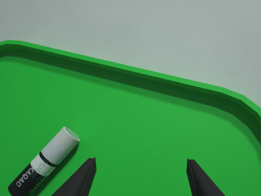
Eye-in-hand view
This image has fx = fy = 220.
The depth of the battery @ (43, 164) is 0.141 meters.
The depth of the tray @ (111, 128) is 0.152 meters.
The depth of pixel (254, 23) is 0.154 meters.
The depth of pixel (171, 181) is 0.132 meters.
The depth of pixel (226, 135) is 0.133 meters.
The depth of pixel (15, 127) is 0.170 meters.
